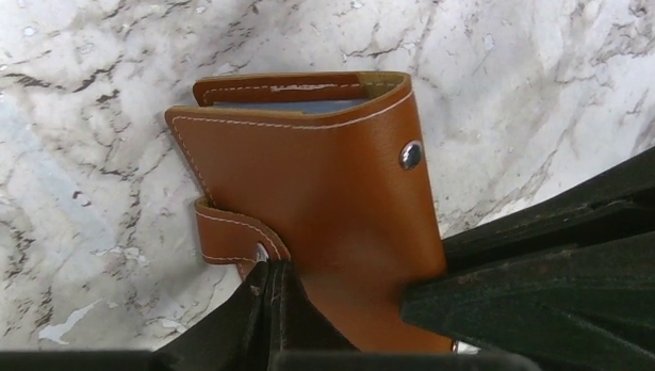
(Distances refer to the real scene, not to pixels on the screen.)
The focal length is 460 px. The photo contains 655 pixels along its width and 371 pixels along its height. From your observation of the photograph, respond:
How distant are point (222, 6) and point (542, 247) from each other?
11.8cm

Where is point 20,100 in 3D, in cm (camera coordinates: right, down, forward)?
(-8.5, -2.4, 12.3)

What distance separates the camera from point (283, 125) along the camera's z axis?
110 mm

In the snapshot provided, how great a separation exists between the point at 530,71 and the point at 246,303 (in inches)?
8.05

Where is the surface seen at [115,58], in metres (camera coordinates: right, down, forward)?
(-0.063, -0.038, 0.134)

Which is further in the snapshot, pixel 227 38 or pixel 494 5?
pixel 494 5

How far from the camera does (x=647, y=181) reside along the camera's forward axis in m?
0.104

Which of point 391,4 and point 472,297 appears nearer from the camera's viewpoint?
point 472,297

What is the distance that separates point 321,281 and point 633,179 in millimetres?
82

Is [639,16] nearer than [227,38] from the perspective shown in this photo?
No

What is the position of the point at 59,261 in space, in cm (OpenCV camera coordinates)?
(-8.4, 2.4, 13.6)

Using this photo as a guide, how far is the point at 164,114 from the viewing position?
145mm

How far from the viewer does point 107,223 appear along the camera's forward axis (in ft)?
0.466

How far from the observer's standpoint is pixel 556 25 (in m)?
0.247

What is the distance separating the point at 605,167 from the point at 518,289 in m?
0.242

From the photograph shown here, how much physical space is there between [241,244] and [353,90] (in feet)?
0.199

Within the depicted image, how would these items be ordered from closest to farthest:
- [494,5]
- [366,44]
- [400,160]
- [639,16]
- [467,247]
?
[400,160]
[467,247]
[366,44]
[494,5]
[639,16]

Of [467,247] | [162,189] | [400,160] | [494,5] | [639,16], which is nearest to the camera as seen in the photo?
[400,160]

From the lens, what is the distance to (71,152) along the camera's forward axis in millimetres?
133

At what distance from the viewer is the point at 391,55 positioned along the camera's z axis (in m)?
0.192

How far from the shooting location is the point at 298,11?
16.5 cm

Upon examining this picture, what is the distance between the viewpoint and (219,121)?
0.406 feet

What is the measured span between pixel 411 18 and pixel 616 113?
18.1 centimetres
